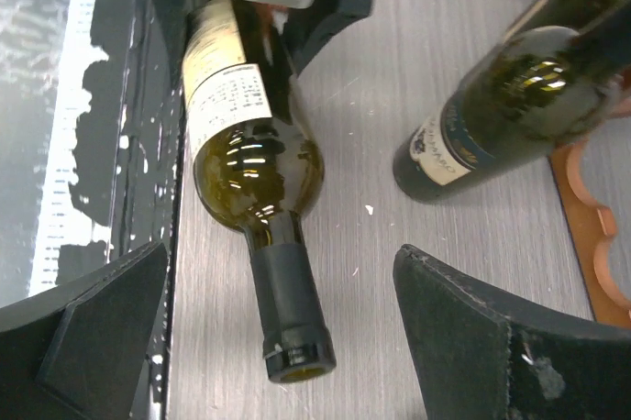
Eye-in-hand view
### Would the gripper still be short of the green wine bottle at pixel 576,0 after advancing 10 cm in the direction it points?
Yes.

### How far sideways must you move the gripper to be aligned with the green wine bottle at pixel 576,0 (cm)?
Right by 20.5 cm.

